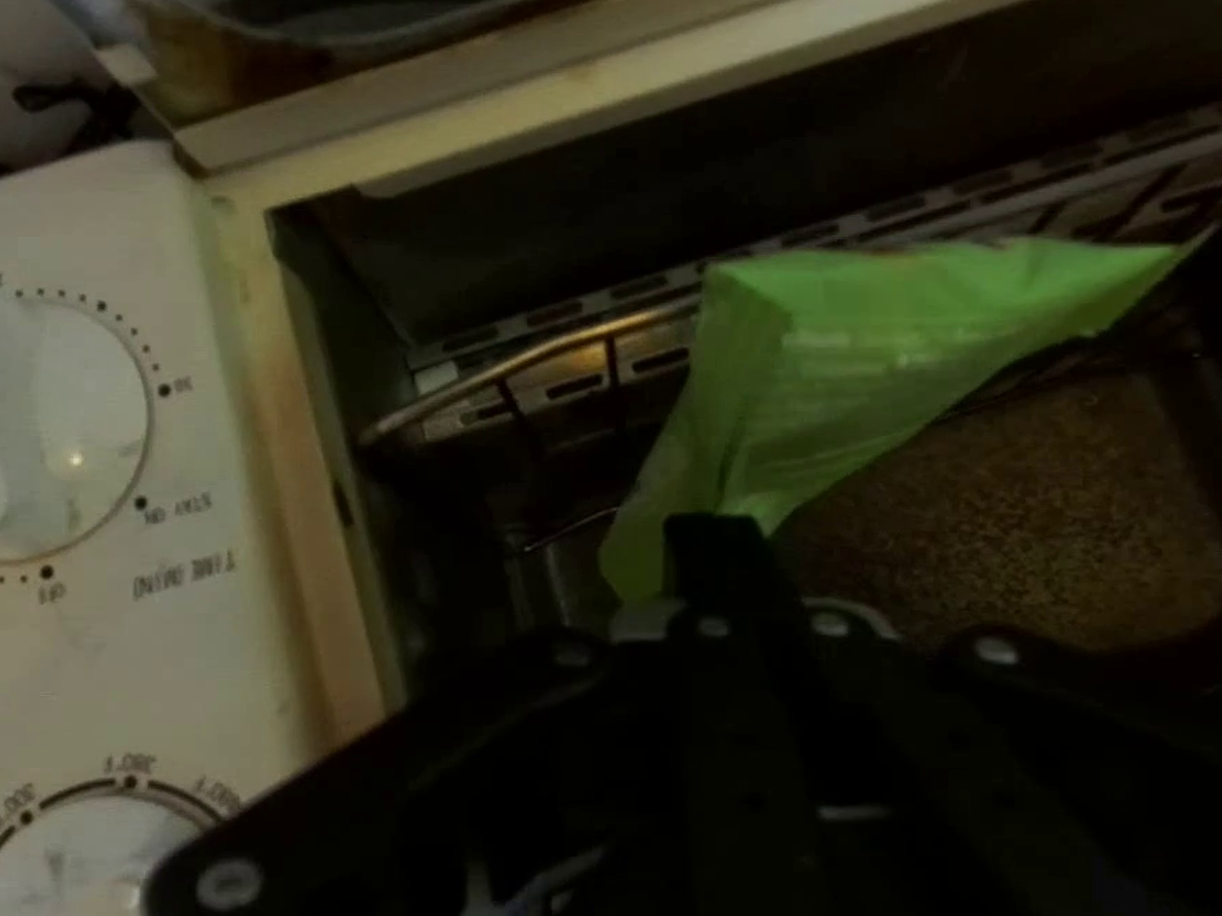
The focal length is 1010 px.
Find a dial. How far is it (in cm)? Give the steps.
Position in the image: (20, 431)
Edge pixels: (13, 559), (27, 300)
Size in pixels = √((27 - 13)² + (559 - 300)²) = 259 px
Real size ≈ 3.8 cm
Distance from the camera = focal length × real size / size in pixels = 1010 × 3.8 / 259 = 14.8 cm
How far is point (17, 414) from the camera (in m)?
0.14
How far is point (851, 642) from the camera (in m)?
0.12
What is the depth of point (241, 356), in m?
0.15
